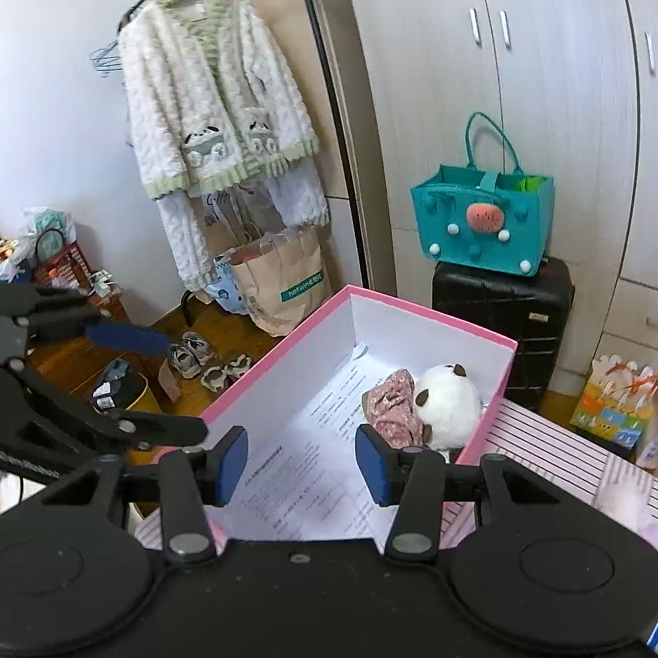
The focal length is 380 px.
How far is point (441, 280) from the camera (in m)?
0.86
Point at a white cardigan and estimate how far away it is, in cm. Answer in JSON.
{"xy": [218, 113], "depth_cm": 89.9}
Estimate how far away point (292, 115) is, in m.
1.00
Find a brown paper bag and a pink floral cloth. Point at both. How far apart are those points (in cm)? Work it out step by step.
Brown paper bag: at (280, 273), depth ≈ 128.3 cm
Pink floral cloth: at (389, 407), depth ≈ 34.4 cm
Gap across the image ≈ 35.3 cm
Depth gap = 128.3 - 34.4 = 93.9 cm
Straight-line distance = √(gap across the image² + depth gap²) = √(35.3² + 93.9²) = 100.3 cm
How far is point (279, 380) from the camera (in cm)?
39.6
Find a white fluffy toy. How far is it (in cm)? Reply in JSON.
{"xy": [446, 396], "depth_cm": 33.8}
